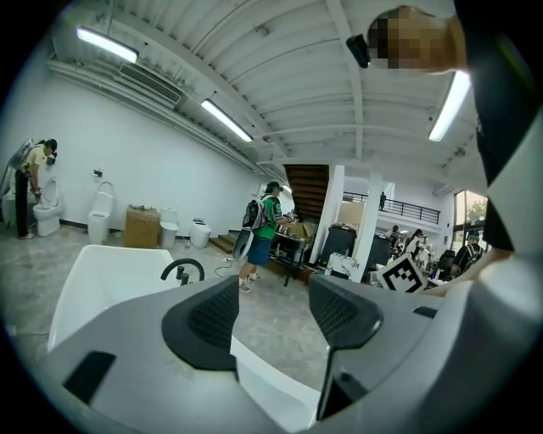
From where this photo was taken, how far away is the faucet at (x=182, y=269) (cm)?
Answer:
70.4cm
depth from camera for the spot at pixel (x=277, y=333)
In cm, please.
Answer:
103.8cm
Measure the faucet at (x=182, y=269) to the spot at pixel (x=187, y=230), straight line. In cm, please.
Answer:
279.1cm
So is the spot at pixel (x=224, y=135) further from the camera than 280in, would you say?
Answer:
no
